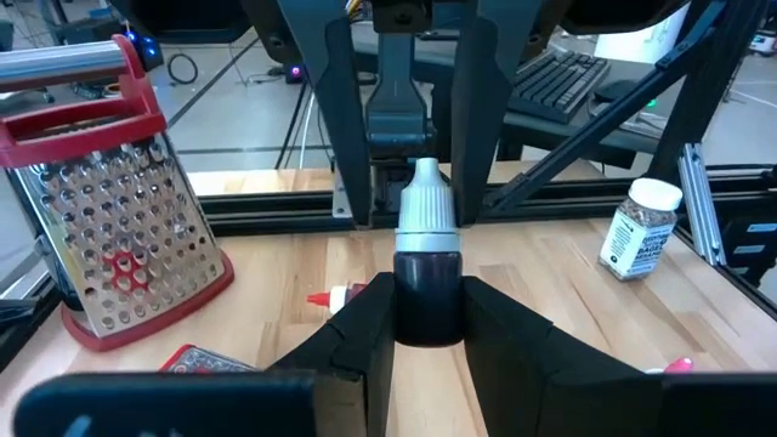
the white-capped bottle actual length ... 50 millimetres
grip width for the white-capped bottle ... 16 millimetres
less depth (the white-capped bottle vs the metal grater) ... the white-capped bottle
